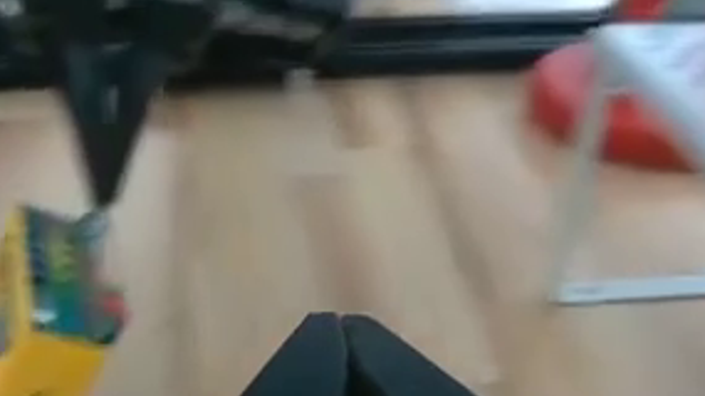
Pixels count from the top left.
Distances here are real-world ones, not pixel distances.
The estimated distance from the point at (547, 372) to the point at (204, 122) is 29 cm.
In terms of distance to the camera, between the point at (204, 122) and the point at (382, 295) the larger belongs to the point at (204, 122).
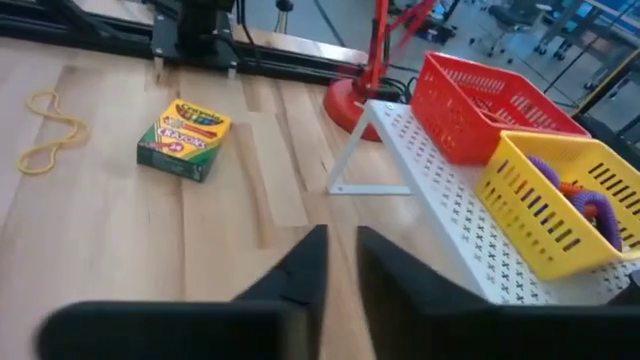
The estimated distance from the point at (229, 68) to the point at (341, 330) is 41 cm.
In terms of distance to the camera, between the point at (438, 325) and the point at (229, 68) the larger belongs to the point at (229, 68).
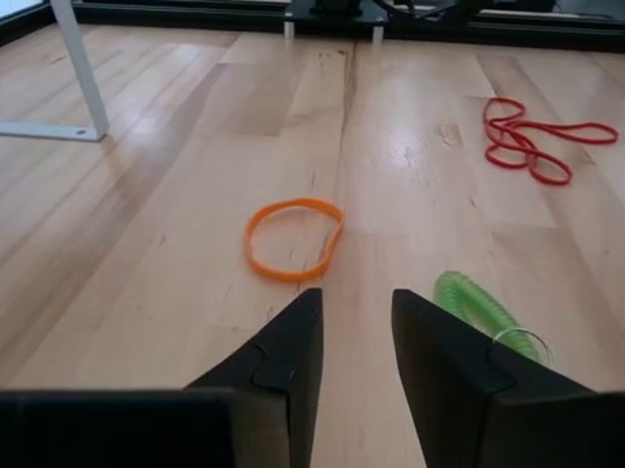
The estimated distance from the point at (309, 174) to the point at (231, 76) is 19 cm.
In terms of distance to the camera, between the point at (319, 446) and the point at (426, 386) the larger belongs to the point at (319, 446).
